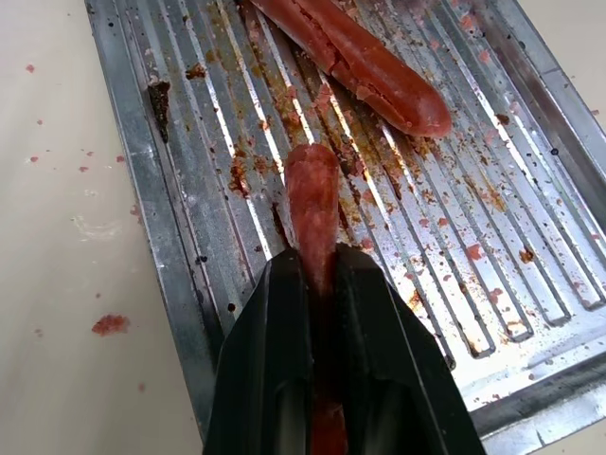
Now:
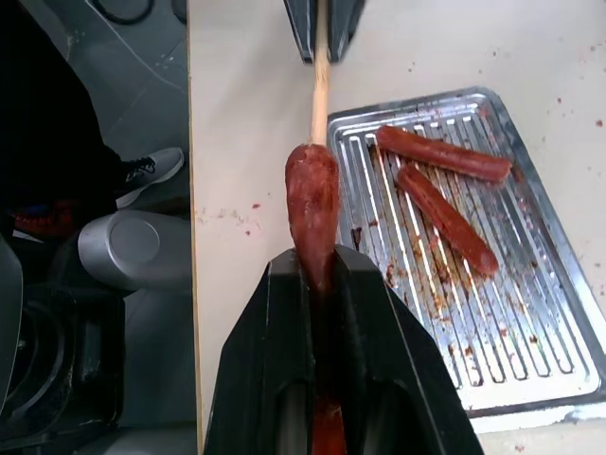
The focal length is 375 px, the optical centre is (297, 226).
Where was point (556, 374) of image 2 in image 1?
[577, 315]
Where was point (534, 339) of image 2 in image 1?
[528, 255]
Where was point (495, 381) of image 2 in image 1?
[476, 353]
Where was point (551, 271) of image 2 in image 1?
[533, 128]
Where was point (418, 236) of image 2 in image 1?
[289, 90]
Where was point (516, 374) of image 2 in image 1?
[510, 331]
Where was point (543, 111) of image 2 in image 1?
out of view
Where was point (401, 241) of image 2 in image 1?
[258, 103]
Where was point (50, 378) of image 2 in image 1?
out of view
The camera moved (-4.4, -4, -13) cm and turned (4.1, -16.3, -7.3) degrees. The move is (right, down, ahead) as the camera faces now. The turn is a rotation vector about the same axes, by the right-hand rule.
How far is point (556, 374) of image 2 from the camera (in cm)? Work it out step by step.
In image 1: (577, 315)
Lens distortion: small
Corrected for the turn = (577, 315) rotated by (-4.1, 16.3, 7.3) degrees = (785, 435)
Parallax in x = 785 - 556 = 229 px
Pixels from centre = 785 - 297 = 488 px
Depth = (focal length · move right - pixels from centre · move ahead) / parallax = (375 · (-4.4) - 488 · (-13)) / 229 = (-1650 - (-6344)) / 229 = 4694 / 229 = 20.5 cm
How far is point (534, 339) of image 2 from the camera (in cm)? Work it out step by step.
In image 1: (528, 255)
Lens distortion: small
Corrected for the turn = (528, 255) rotated by (-4.1, 16.3, 7.3) degrees = (707, 340)
Parallax in x = 707 - 534 = 173 px
Pixels from centre = 707 - 297 = 410 px
Depth = (focal length · move right - pixels from centre · move ahead) / parallax = (375 · (-4.4) - 410 · (-13)) / 173 = (-1650 - (-5330)) / 173 = 3680 / 173 = 21.3 cm
